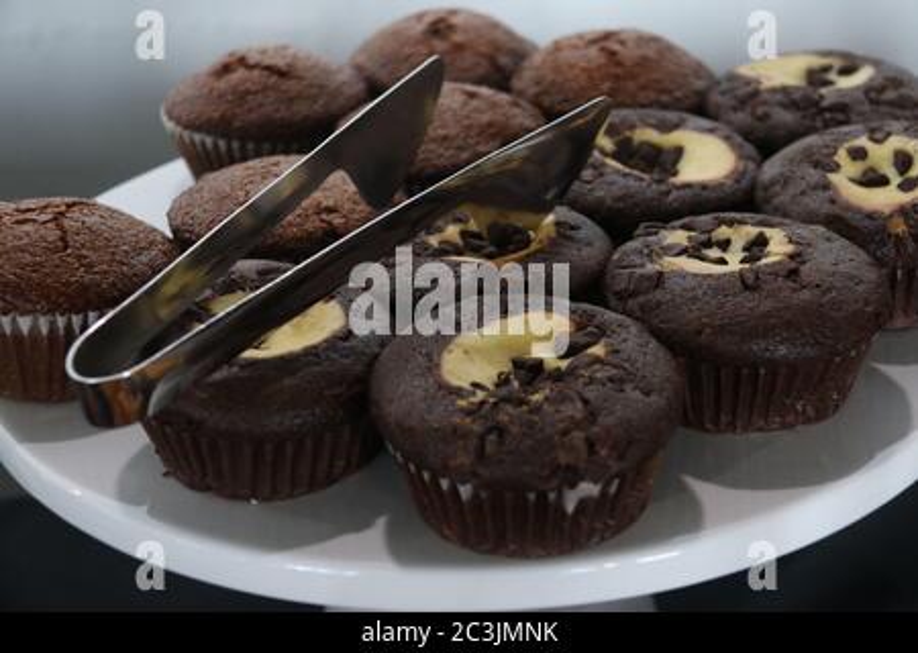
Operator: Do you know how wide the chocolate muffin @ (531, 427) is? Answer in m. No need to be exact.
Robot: around 0.07 m
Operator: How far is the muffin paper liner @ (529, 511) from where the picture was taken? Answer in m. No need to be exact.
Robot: around 0.47 m
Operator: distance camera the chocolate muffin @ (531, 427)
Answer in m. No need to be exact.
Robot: around 0.46 m
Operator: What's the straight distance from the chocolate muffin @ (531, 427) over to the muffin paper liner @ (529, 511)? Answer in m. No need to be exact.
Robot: around 0.02 m
